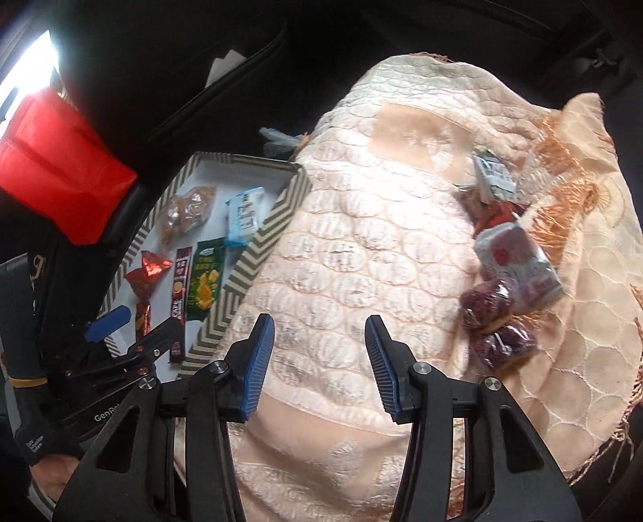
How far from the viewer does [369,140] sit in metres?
0.284

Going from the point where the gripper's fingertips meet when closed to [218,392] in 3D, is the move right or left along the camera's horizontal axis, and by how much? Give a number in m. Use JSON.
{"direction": "left", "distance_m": 0.034}

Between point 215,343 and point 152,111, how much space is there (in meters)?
0.342

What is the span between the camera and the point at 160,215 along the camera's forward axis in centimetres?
28.4

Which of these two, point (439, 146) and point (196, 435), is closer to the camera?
point (196, 435)

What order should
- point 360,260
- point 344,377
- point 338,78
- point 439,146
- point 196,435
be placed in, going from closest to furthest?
1. point 196,435
2. point 344,377
3. point 360,260
4. point 439,146
5. point 338,78

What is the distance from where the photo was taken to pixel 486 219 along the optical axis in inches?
7.89

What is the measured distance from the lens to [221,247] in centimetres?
25.9

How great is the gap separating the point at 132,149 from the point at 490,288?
47.4 centimetres

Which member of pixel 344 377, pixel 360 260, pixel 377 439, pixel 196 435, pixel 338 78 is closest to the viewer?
pixel 196 435

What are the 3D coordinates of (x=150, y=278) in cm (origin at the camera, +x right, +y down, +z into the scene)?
(-21.8, 2.1, 26.9)

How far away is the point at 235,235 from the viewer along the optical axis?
0.243m

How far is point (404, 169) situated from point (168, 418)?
0.308m

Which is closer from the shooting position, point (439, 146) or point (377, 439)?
point (377, 439)

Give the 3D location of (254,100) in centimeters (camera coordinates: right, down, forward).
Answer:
(-12.8, -32.6, 41.3)

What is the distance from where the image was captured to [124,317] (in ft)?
0.596

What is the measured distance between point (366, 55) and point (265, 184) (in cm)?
50.7

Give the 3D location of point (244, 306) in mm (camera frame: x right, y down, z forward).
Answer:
(-71, 44, 234)

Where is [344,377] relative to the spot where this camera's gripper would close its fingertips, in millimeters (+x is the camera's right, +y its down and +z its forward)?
(21, 57, 55)

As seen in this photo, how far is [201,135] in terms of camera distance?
0.359 metres

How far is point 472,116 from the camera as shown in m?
0.268

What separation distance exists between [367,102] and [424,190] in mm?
158

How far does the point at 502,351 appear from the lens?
13.4cm

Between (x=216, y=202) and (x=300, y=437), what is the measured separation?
29.5cm

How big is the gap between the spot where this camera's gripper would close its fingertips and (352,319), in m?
0.077

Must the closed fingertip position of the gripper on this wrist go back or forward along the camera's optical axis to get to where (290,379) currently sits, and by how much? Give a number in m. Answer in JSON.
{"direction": "forward", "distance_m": 0.063}
